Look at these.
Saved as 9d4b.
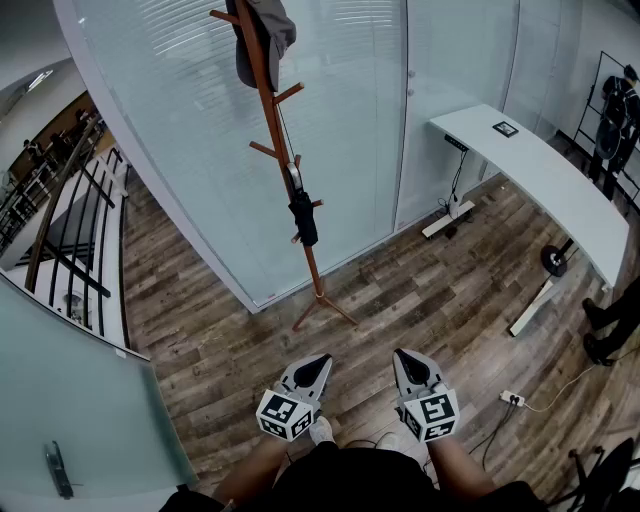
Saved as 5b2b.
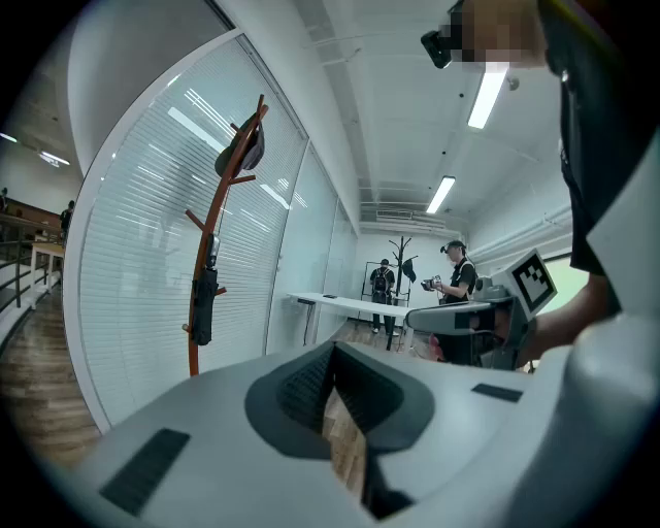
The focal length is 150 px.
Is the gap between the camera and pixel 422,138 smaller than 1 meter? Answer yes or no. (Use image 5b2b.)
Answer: no
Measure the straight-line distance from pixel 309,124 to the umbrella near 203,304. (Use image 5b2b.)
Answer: They're about 1.74 meters apart.
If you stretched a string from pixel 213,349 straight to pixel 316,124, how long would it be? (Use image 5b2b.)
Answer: roughly 2.11 meters
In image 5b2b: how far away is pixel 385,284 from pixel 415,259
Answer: Close to 1.30 meters.
